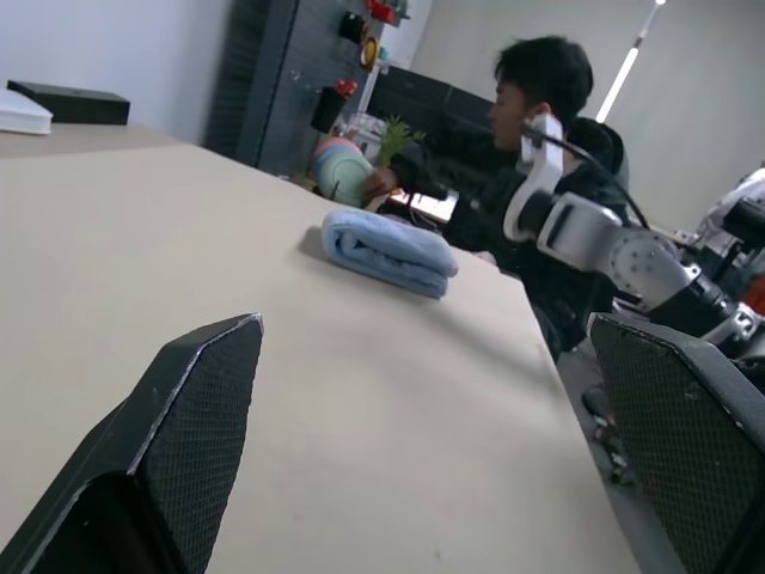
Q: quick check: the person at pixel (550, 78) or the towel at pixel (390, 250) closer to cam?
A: The towel
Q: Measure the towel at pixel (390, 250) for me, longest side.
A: 15.6 cm
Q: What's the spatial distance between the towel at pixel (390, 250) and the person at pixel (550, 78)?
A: 61.2 cm
